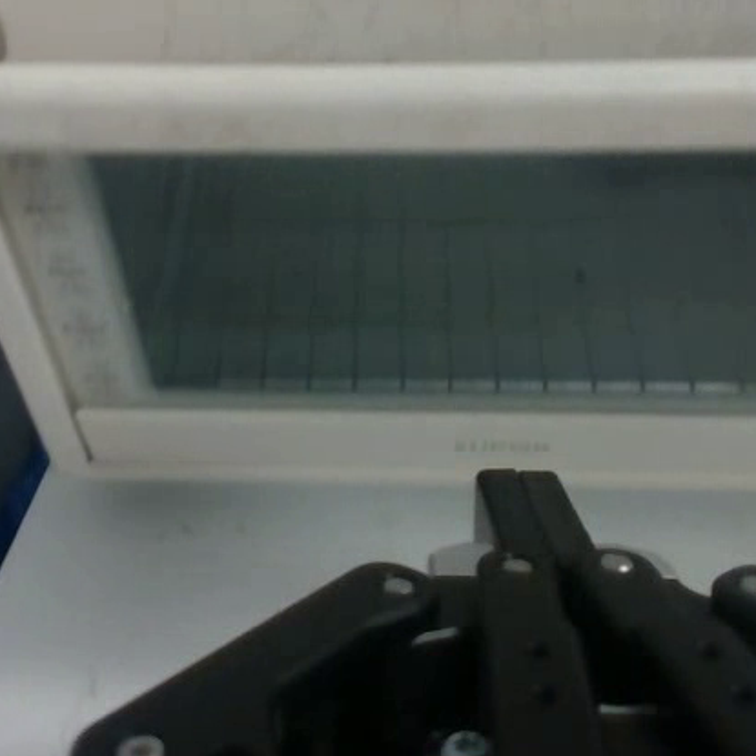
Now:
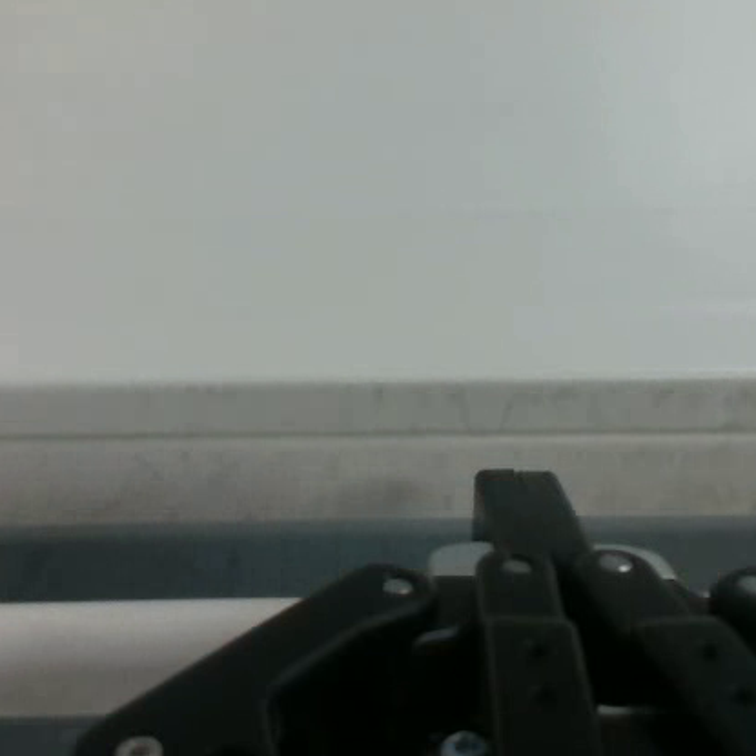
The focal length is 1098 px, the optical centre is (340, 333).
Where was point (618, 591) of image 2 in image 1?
on the gripper
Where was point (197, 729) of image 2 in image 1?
on the gripper
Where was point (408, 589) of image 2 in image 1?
on the gripper
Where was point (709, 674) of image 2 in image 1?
on the gripper
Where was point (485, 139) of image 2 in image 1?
out of view
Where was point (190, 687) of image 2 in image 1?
on the gripper
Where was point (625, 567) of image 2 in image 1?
on the gripper
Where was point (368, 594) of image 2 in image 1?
on the gripper
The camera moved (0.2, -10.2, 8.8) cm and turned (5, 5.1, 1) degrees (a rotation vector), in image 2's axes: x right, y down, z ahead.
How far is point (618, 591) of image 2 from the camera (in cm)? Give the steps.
Same point in image 1: it moves with the camera, so can't triangulate
Depth by eye ≈ 13.1 cm
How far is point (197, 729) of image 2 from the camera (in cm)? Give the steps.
Same point in image 1: it moves with the camera, so can't triangulate
Depth by eye ≈ 10.3 cm
